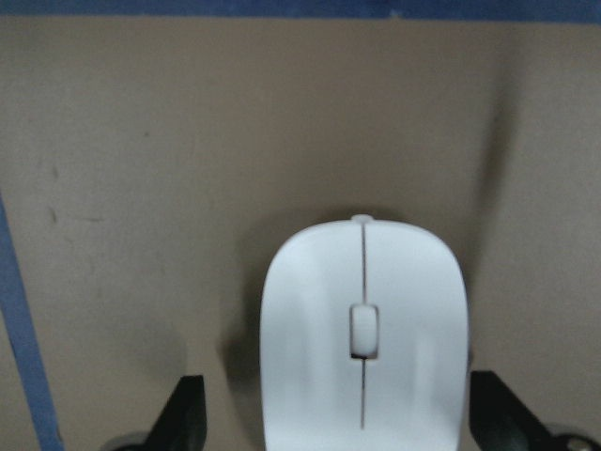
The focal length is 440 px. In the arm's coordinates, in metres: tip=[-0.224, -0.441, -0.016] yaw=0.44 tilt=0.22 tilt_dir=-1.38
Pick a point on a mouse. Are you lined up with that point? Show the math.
Mouse: at (363, 333)
Going straight down, the gripper lands at: (334, 382)
Error right in the image ≈ 0.008 m
Error up in the image ≈ 0.042 m
Image right, in the arm's axes = (cos(yaw), sin(yaw)) = (cos(0.44), sin(0.44)) = (0.905, 0.426)
Image up, in the arm's axes = (-sin(yaw), cos(yaw)) = (-0.426, 0.905)
Move = error right × image right + error up × image up = 0.008 × (0.905, 0.426) + 0.042 × (-0.426, 0.905) = (-0.011, 0.041) m
New position = tip + move = (-0.224, -0.441) + (-0.011, 0.041) = (-0.235, -0.400) m
Distance to move = √((-0.011)² + 0.041²) = 0.042 m
Lined up (within 0.02 m)? 0.042 ≥ 0.02, so no
